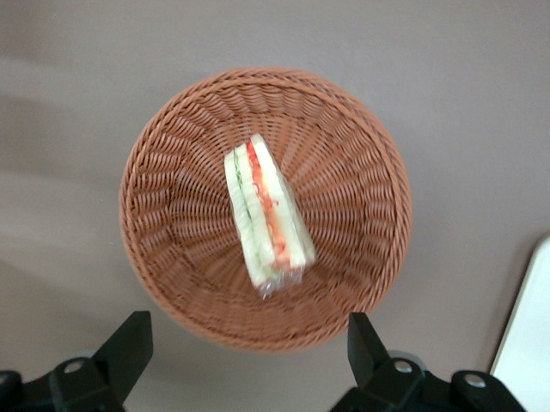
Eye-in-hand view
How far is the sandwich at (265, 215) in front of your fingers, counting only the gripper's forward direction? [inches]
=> 5.0
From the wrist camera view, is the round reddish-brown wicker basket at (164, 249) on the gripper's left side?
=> yep
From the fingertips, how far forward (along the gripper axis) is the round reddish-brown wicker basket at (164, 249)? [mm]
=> 210
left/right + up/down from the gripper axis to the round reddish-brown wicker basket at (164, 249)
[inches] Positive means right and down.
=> -4.5, 1.0
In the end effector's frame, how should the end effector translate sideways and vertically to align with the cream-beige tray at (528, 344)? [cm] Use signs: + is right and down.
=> 32.1, 15.0
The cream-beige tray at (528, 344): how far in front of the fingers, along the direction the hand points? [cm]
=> 21.8
